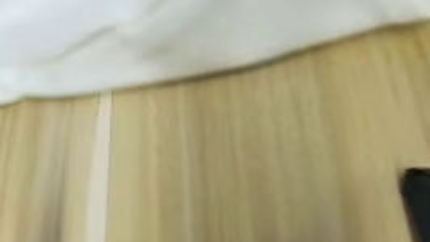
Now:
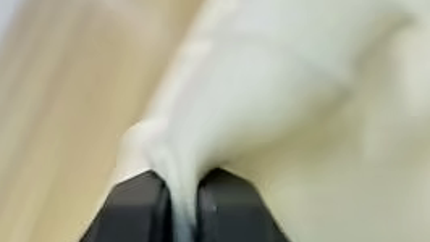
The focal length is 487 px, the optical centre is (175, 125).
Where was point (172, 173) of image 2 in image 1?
moved
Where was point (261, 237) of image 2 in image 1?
on the gripper
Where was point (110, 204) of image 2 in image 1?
on the gripper
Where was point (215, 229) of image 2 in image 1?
on the gripper
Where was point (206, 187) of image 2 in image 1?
on the gripper
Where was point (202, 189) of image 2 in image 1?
on the gripper
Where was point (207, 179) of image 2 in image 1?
on the gripper
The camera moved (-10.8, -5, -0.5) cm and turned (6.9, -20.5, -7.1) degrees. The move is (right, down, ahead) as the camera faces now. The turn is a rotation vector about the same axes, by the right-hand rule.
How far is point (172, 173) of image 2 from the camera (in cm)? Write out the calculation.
Match in image 1: it moved, so can't triangulate
Depth ≈ 8.5 cm
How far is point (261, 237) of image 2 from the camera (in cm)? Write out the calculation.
Match in image 1: it moves with the camera, so can't triangulate
Depth ≈ 7.0 cm
